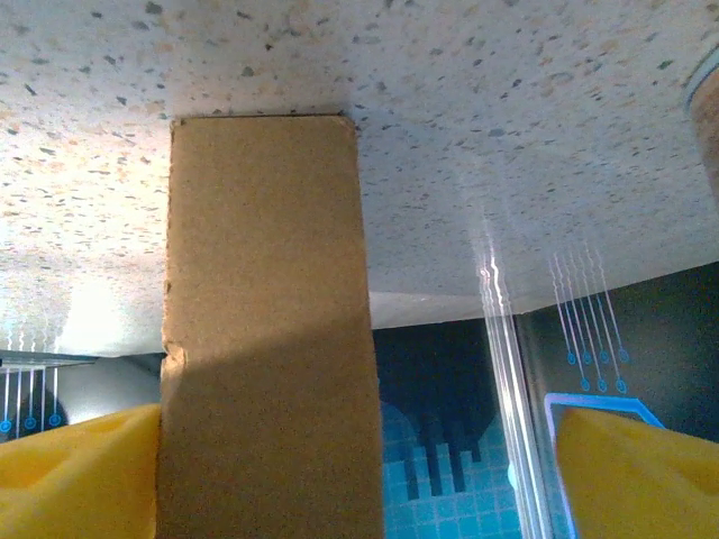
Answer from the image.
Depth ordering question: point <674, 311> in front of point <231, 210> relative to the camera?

No.

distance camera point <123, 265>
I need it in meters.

0.201

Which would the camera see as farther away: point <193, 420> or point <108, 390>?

point <108, 390>

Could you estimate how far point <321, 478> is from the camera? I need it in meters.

0.083

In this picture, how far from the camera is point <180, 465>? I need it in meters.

0.073

